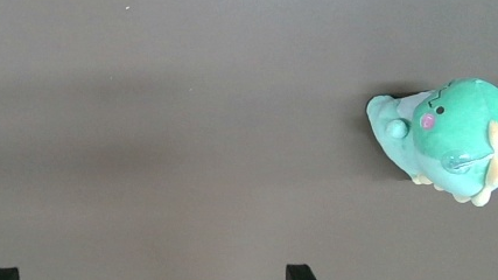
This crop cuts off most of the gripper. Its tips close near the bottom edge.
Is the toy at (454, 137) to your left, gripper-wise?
no
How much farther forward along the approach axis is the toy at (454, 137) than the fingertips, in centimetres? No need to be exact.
28
